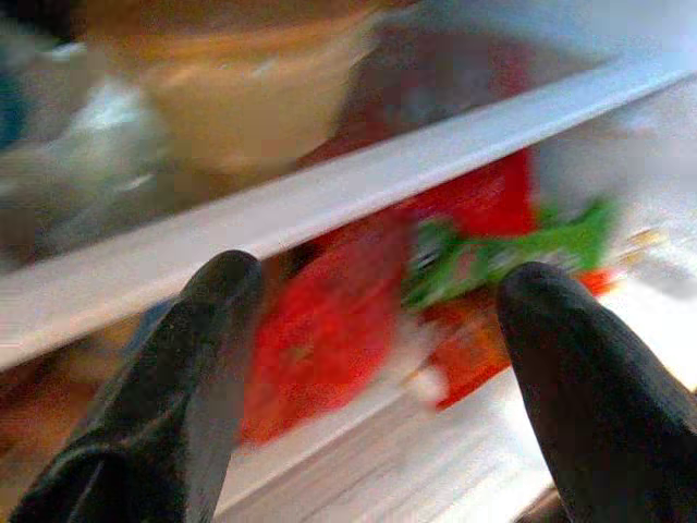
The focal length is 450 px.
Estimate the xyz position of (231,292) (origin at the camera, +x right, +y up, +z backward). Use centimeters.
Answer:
(-2.1, -0.6, -7.8)

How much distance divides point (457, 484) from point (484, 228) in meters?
0.389

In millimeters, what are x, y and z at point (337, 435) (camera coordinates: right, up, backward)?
(-12, -141, -358)

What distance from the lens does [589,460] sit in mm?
69

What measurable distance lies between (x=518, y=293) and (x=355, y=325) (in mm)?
220

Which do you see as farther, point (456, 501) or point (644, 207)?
point (456, 501)

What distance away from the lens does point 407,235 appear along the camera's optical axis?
1.011 ft

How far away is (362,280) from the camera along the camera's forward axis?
29.8cm

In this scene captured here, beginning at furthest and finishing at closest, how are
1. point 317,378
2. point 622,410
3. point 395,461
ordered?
point 395,461
point 317,378
point 622,410

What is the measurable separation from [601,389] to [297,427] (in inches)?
11.27

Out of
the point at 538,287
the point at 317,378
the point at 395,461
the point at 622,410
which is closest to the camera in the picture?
the point at 622,410

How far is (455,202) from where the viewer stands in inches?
12.34

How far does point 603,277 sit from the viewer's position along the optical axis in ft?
1.380

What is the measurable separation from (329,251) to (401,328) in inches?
3.45

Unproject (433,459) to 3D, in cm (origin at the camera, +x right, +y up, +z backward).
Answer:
(10.7, -25.9, -57.6)

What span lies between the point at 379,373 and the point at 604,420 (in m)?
0.274

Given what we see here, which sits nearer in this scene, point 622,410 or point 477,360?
point 622,410

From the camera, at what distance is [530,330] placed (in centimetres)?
8.5

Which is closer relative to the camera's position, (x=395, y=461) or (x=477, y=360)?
(x=477, y=360)

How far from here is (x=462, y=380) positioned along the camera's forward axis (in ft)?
1.165

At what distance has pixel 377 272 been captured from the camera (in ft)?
0.989

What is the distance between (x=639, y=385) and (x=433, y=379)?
0.990ft

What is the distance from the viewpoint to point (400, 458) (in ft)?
1.789
